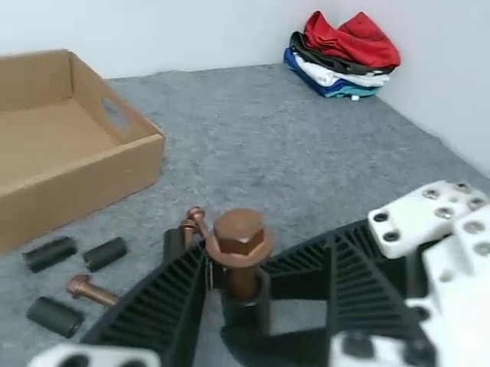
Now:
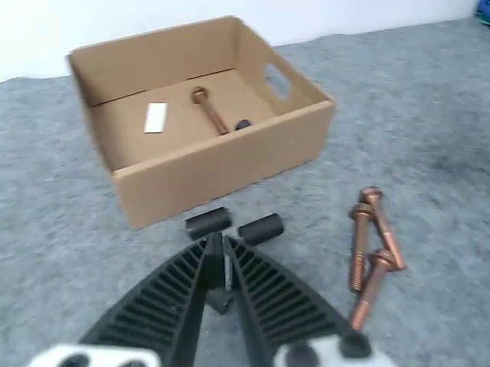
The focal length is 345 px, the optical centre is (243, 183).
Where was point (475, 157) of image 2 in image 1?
[282, 176]
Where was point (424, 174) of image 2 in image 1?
[246, 192]
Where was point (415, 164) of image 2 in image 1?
[239, 184]
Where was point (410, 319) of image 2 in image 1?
hidden
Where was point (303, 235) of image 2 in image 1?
[146, 254]
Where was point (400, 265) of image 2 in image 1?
hidden
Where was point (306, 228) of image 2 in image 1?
[149, 246]
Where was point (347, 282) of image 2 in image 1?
hidden
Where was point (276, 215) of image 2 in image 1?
[119, 238]
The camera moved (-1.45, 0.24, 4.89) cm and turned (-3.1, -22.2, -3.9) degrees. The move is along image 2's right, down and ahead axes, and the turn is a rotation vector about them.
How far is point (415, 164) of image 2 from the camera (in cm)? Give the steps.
In image 1: (239, 184)
Lens distortion: small
Corrected for the turn = (239, 184) rotated by (3.1, 22.2, 3.9) degrees = (380, 169)
Shift in x = 380 − 415 = -35 px
Pixels from centre = 380 − 243 = 137 px
Depth = (focal length × move right − pixels from centre × move ahead) ÷ shift = (345 × (-1.45) − 137 × 4.89) ÷ (-35) = (-500.25 − 669.93) ÷ (-35) = -1170.18 ÷ (-35) = 33.4 cm
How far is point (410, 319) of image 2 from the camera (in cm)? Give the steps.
In image 1: hidden, so can't triangulate
Depth ≈ 24.6 cm
